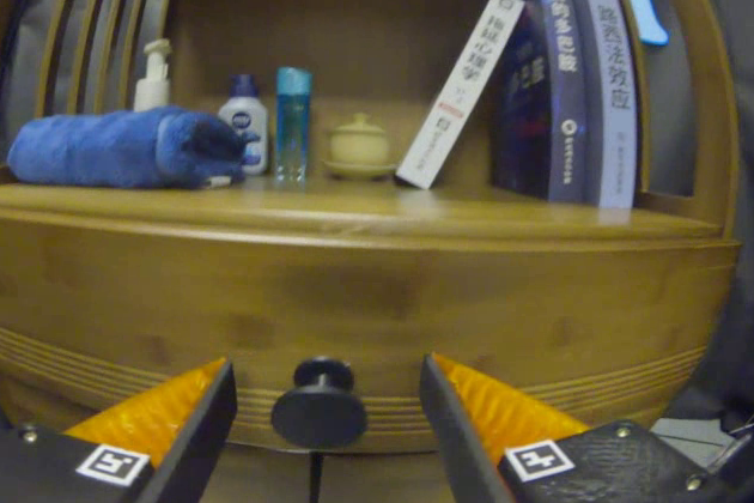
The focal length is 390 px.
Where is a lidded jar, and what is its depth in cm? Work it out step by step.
Pixel: (358, 146)
Endpoints: (329, 146), (391, 146)
Apparent size = 391 - 329 = 62 px
True size ≈ 7.1 cm
Distance = focal length · true size / apparent size = 390 · 7.1 / 62 = 44.7 cm
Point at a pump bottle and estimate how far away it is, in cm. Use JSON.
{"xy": [153, 77], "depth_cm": 40.9}
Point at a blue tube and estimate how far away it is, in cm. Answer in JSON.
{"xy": [292, 123], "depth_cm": 44.8}
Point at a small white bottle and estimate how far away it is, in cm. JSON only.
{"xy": [245, 117], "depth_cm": 45.5}
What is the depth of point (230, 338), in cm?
16.3
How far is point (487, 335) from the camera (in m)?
0.161
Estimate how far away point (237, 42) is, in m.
0.503
